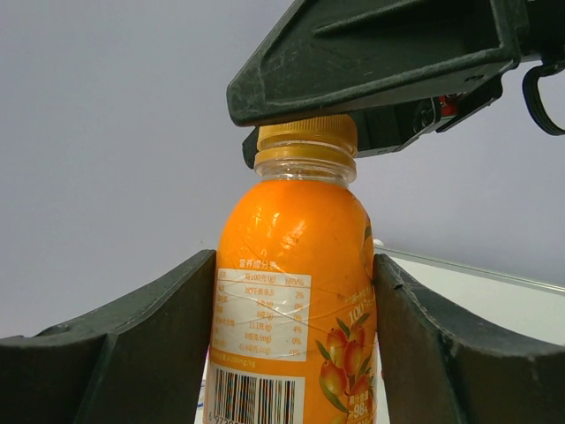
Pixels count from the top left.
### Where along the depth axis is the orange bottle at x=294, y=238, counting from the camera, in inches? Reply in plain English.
The orange bottle at x=294, y=238 sits 4.6 in from the camera.

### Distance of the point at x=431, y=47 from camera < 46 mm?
No

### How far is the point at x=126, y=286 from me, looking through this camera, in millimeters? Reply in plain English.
The point at x=126, y=286 appears at a camera distance of 710 mm.

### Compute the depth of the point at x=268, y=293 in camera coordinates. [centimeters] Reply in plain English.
Along the camera's viewing axis, the point at x=268, y=293 is 11.5 cm out.

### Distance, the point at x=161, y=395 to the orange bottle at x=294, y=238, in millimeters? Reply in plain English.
The 3D distance between the point at x=161, y=395 and the orange bottle at x=294, y=238 comes to 55 mm.

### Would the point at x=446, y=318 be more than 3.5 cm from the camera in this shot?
Yes

